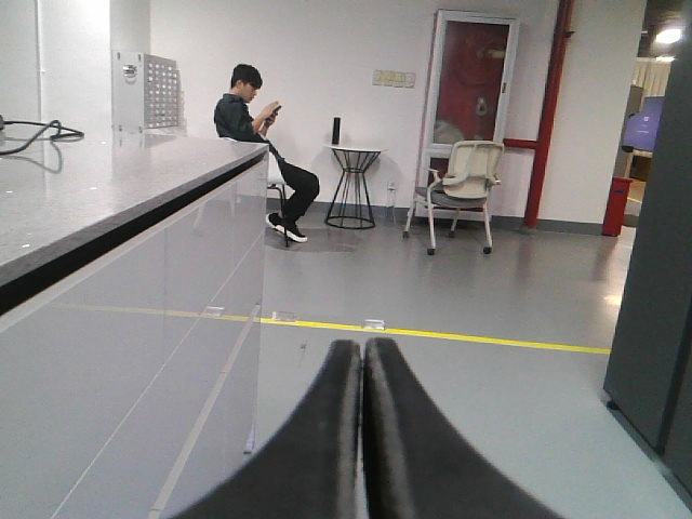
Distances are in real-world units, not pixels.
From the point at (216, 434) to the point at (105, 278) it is 65.7 centimetres.
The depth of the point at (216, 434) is 107.6 centimetres.
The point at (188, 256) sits 78.9 centimetres from the camera.
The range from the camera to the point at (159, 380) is 69.5 centimetres.
